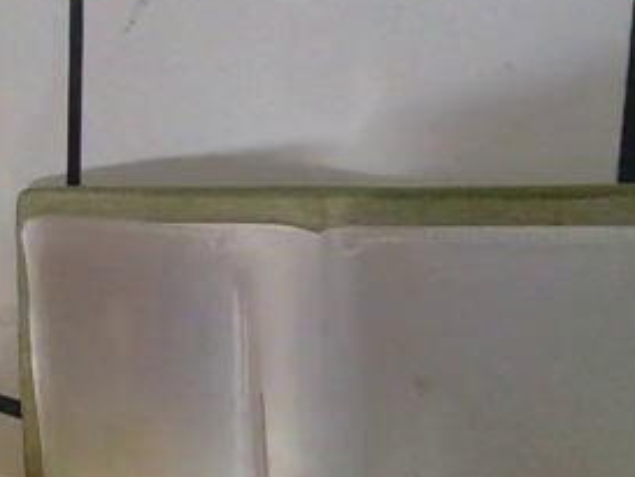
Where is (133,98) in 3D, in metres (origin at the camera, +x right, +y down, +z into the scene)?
(-0.032, -0.024, 0.158)

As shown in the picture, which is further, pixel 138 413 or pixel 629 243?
pixel 138 413

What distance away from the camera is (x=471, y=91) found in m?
0.122

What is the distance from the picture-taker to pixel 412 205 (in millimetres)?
121

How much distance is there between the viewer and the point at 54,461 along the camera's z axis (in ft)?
0.547

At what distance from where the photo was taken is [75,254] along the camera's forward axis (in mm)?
157

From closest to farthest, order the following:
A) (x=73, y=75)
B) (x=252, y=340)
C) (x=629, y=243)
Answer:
(x=629, y=243), (x=252, y=340), (x=73, y=75)

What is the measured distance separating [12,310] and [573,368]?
4.66 inches

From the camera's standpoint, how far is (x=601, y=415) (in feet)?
0.334

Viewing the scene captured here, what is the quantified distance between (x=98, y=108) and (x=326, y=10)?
0.050 m

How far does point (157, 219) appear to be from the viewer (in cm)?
14.4

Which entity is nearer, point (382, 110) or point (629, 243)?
point (629, 243)

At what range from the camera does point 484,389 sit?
0.109m

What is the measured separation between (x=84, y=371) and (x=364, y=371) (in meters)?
0.061

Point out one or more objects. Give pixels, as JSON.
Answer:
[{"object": "thin credit card", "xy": [261, 475]}]

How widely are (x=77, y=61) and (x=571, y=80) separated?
9.1 centimetres

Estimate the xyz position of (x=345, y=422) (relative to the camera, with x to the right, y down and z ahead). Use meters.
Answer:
(0.003, 0.024, 0.119)

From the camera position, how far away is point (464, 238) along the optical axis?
0.110 metres
